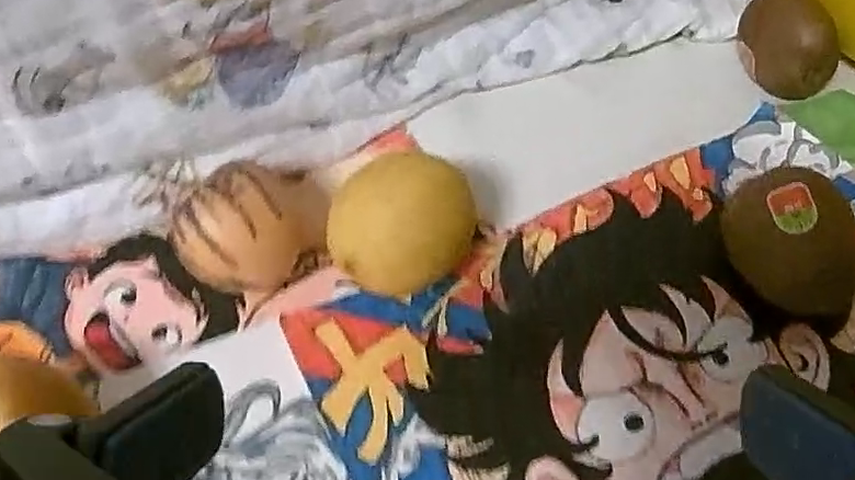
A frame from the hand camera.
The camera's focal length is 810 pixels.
<question>The yellow lemon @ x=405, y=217 is the target. Which way does the small kiwi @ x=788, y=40 have to move in the image to reach it, right or left?</question>
<answer>left</answer>
<question>Is the measured width of the yellow lemon above 10 centimeters? (Y/N)</question>
<answer>N</answer>
<question>Compared to the small kiwi, is the yellow lemon down or up on screen?</question>
<answer>down</answer>
